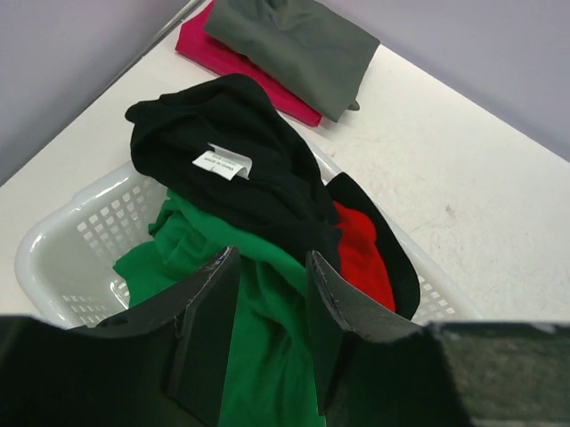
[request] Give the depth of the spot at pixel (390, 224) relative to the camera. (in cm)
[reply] 33.8 cm
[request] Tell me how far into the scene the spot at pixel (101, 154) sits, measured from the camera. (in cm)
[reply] 39.4 cm
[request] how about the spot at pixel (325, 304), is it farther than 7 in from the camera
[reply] No
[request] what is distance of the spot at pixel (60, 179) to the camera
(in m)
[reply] 0.370 m
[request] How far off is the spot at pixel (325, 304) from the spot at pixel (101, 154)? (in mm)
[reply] 388 mm
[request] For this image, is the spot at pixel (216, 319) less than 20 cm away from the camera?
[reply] Yes
